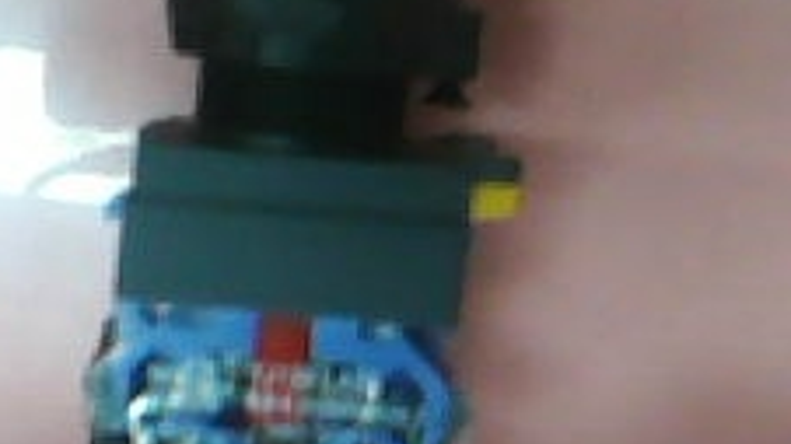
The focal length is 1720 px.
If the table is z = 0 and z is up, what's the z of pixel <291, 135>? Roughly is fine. 3cm
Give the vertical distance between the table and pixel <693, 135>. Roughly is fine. 0cm
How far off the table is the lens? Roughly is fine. 19cm
